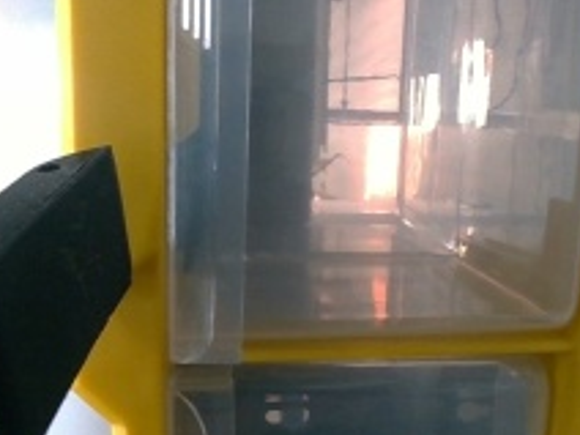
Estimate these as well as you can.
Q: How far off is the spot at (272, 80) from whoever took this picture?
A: 10.9 cm.
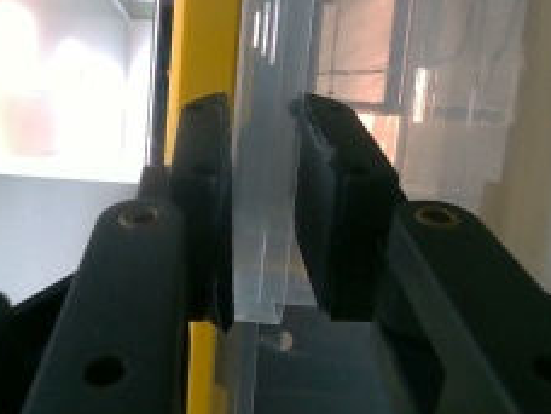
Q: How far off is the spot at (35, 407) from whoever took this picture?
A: 4.9 cm.
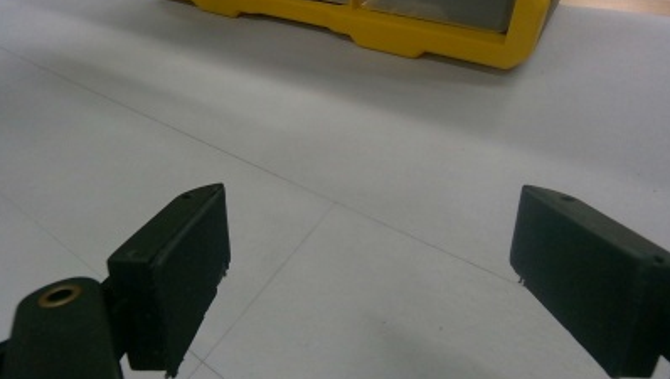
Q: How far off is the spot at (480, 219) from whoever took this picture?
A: 17.6 cm.
